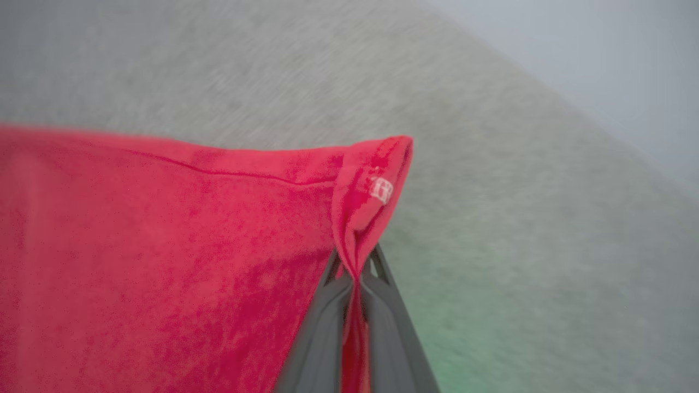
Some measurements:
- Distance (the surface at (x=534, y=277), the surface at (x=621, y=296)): 0.057 metres
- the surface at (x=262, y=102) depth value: 0.154 metres
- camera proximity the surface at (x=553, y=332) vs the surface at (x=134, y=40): the surface at (x=553, y=332)
